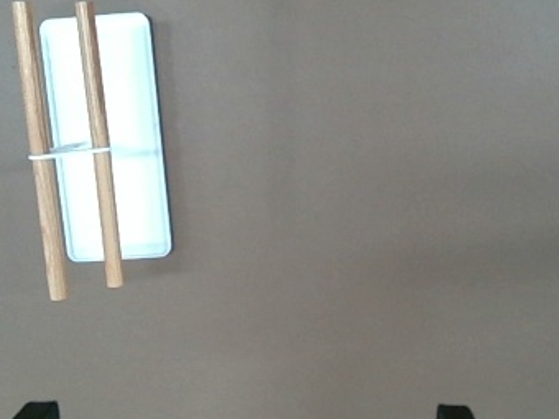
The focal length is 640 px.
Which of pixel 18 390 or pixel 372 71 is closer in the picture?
pixel 372 71

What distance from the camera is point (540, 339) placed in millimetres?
657

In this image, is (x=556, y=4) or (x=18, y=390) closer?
(x=556, y=4)

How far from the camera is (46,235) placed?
53.3 centimetres

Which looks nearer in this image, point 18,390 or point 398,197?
point 398,197

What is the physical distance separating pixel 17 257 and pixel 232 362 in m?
0.248

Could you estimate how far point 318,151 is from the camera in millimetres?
633

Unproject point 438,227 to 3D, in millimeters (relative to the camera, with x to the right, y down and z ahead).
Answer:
(160, 18, 642)

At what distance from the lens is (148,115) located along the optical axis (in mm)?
628

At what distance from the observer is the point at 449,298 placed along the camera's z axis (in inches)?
25.72

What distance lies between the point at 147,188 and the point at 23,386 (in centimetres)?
25.7

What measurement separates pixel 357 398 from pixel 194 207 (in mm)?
264

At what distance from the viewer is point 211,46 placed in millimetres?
619

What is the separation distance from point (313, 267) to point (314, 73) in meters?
0.194

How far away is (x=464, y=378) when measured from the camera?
667 mm

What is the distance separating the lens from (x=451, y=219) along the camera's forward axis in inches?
25.19

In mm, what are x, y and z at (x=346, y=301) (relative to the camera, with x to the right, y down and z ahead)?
(69, 95, 657)

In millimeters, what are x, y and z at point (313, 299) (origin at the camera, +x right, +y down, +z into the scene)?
(35, 93, 658)

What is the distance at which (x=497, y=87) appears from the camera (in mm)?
617

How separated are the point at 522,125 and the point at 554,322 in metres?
0.208

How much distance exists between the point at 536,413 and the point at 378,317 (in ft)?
0.655
